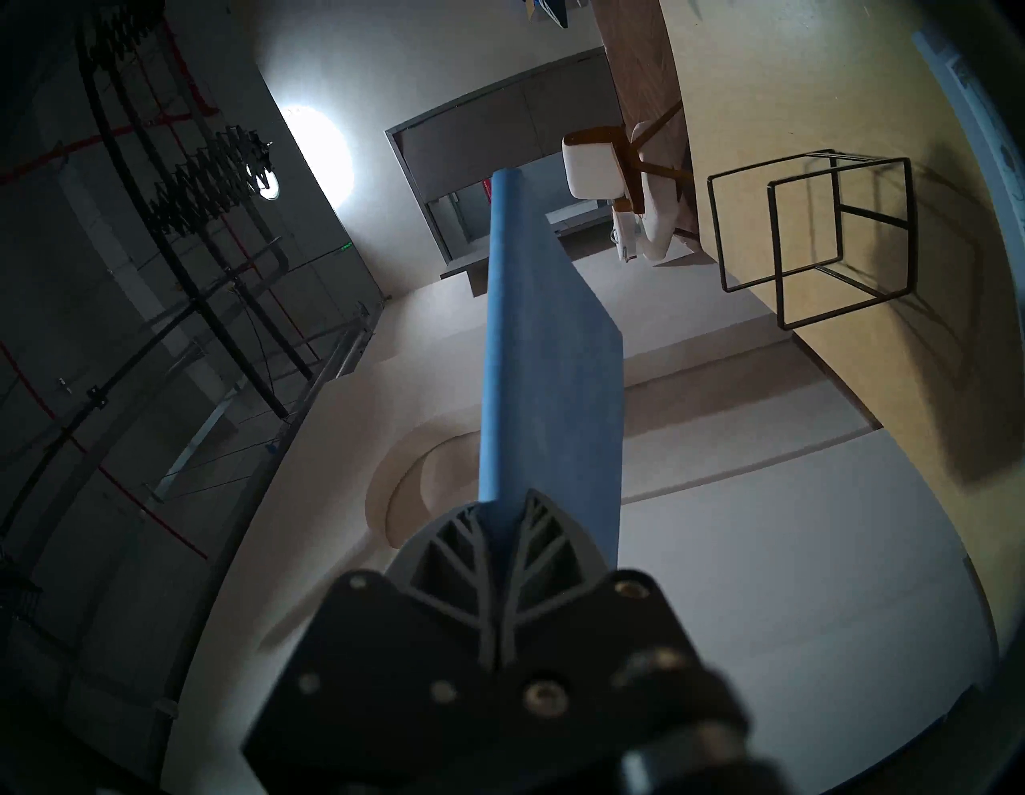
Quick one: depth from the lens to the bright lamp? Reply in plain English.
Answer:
It's roughly 3.43 m from the lens.
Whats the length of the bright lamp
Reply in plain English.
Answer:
Best guess, 0.95 m.
